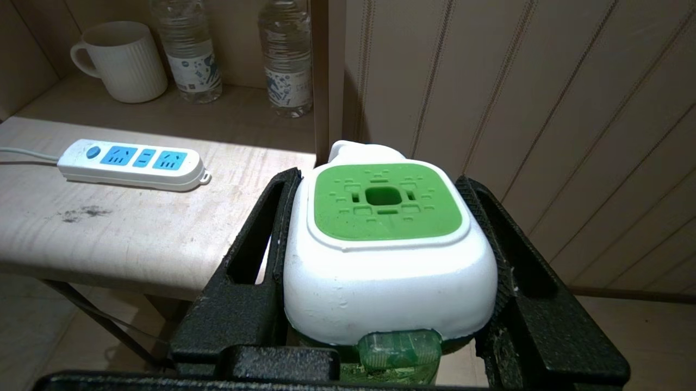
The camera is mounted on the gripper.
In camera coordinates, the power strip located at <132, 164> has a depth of 0.399 m.
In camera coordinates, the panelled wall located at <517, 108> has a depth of 0.586 m.
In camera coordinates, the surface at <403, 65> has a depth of 0.550 m.
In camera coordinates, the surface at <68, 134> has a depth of 0.493 m.
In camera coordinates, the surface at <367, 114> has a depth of 0.628 m.
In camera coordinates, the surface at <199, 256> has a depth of 0.361 m.
